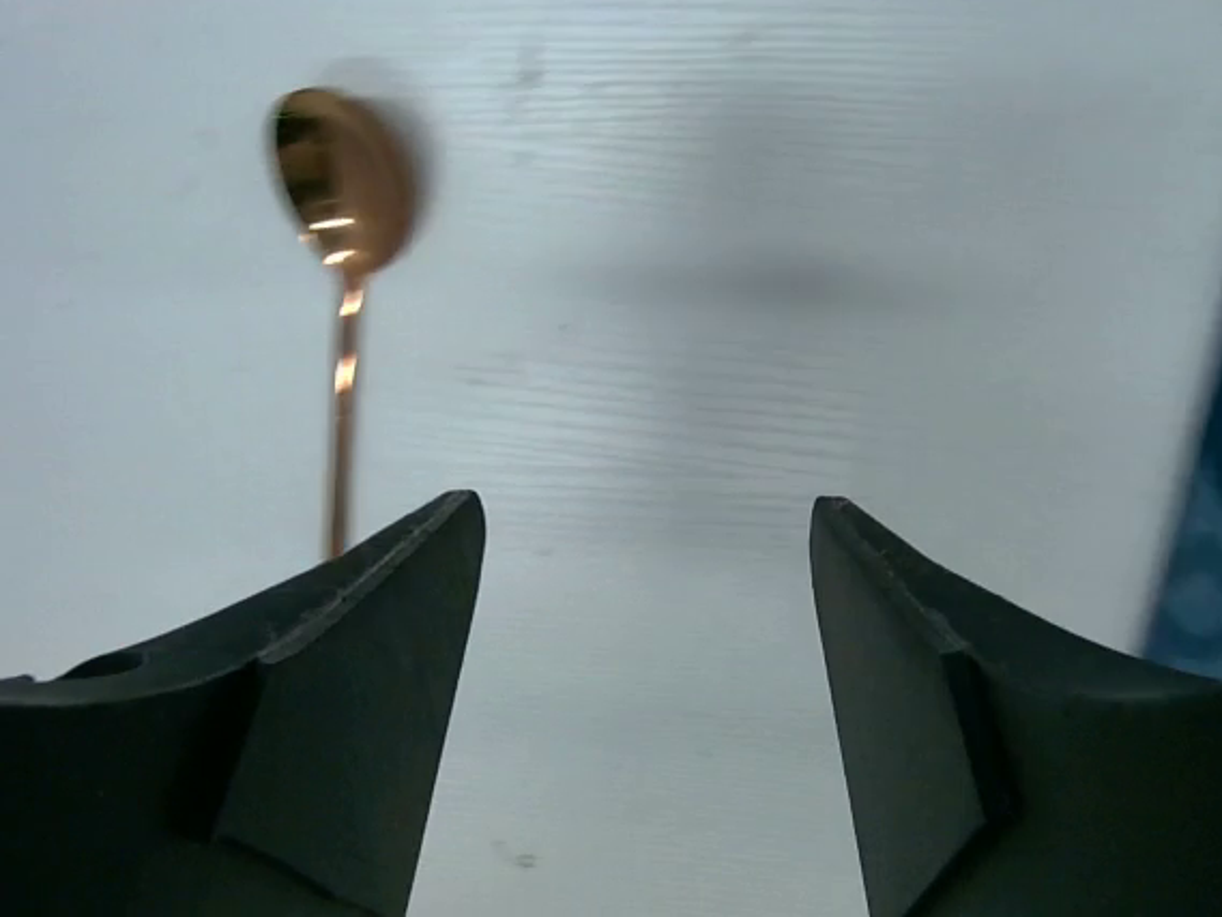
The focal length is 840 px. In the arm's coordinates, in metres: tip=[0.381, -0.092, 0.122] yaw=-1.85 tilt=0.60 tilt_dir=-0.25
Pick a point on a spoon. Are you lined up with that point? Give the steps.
Spoon: at (346, 177)
Where the gripper would land if lowered straight down: (669, 374)
Error right in the picture ≈ -0.082 m
Error up in the picture ≈ 0.058 m
Picture right, in the arm's axes = (cos(yaw), sin(yaw)) = (cos(-1.85), sin(-1.85)) = (-0.276, -0.961)
Picture up, in the arm's axes = (-sin(yaw), cos(yaw)) = (0.961, -0.276)
Move = error right × picture right + error up × picture up = -0.082 × (-0.276, -0.961) + 0.058 × (0.961, -0.276) = (0.078, 0.063) m
Target = tip + move = (0.381, -0.092) + (0.078, 0.063) = (0.459, -0.029) m
Length of the move = √(0.078² + 0.063²) = 0.100 m
Lined up (within 0.02 m)? 0.100 ≥ 0.02, so no
